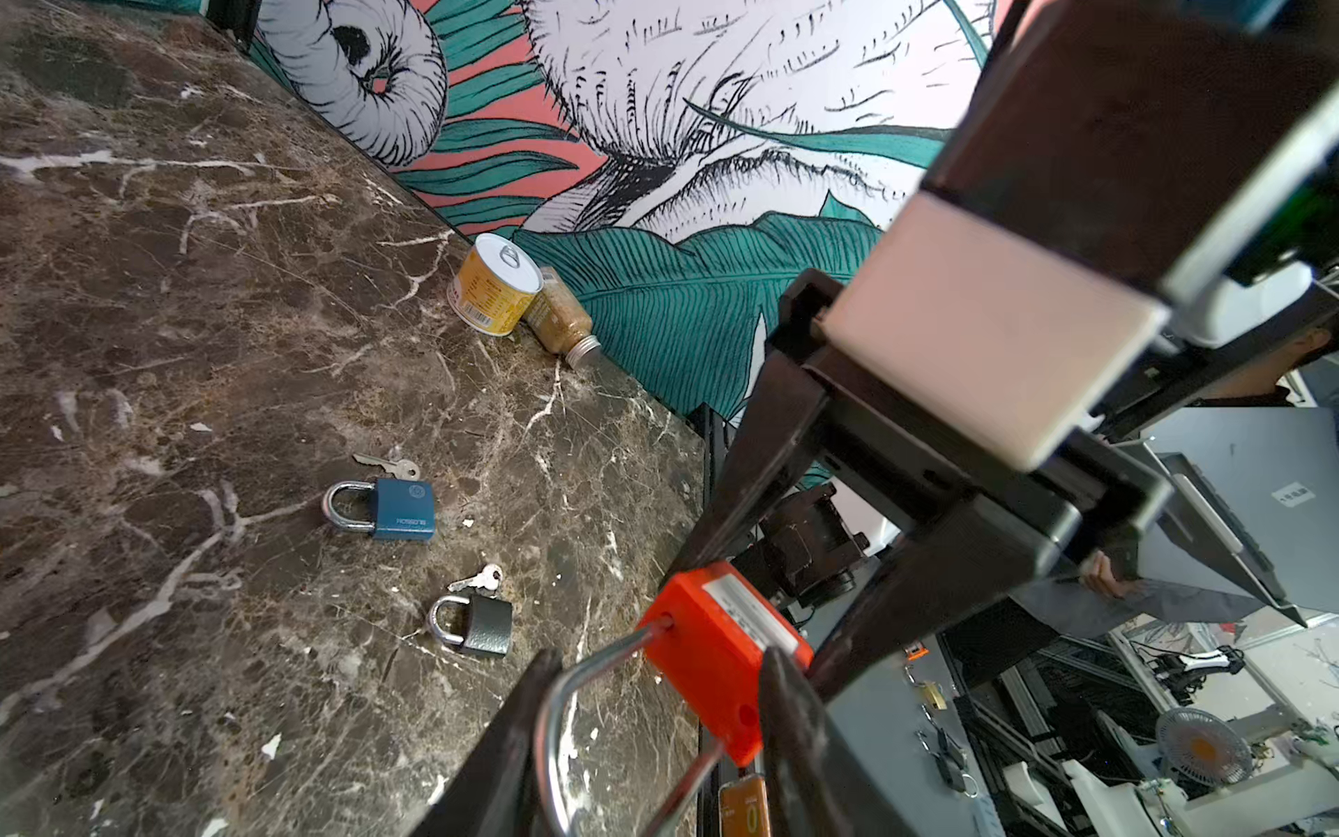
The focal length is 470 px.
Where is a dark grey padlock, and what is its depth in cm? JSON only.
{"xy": [485, 640], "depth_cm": 28.7}
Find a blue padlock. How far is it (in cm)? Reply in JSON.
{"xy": [402, 498], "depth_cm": 30.2}
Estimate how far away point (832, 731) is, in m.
0.070
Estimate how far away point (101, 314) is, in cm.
26.3
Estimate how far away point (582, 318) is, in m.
0.530
